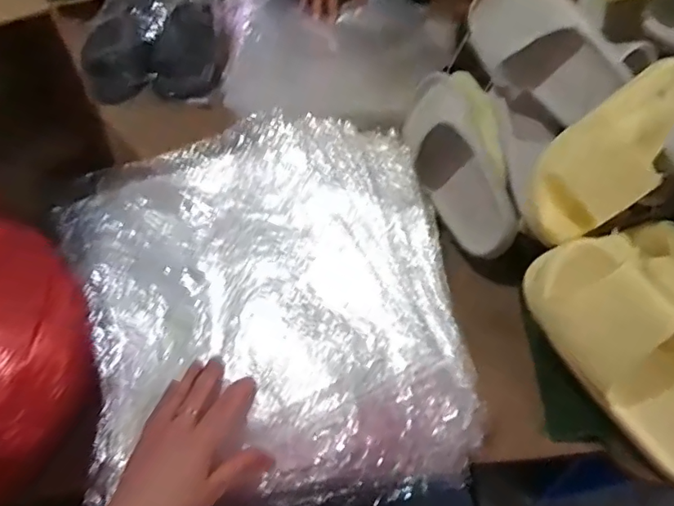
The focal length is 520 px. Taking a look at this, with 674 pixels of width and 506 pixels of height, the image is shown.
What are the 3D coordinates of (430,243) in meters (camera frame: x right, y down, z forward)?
(0.116, -0.012, 0.639)

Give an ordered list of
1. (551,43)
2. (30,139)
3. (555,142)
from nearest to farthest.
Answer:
(555,142) < (551,43) < (30,139)

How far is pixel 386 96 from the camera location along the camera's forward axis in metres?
0.940

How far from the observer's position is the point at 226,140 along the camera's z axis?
716 mm

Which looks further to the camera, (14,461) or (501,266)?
(501,266)

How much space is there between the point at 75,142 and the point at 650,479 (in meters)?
0.948

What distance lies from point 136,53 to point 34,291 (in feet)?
1.689

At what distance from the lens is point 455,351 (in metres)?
0.552

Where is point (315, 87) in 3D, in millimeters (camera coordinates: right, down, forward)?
(-32, -283, 914)

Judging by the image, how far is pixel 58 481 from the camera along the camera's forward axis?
1.813 ft

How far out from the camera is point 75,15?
1085 millimetres

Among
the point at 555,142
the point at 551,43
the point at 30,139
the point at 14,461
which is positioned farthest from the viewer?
the point at 30,139

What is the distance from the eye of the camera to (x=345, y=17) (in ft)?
3.585

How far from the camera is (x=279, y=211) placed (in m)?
0.667

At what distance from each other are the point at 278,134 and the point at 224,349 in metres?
0.294

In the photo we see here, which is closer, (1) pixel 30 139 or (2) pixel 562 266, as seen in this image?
(2) pixel 562 266

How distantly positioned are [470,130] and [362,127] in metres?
0.141

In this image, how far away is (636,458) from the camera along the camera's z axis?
0.505m

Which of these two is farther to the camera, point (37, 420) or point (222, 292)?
point (222, 292)

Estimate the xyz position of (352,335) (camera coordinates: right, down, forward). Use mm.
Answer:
(18, 87, 554)

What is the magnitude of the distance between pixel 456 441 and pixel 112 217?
46.7 cm

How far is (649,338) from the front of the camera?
0.471 meters

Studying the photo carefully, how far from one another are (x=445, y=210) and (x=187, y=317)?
343 millimetres
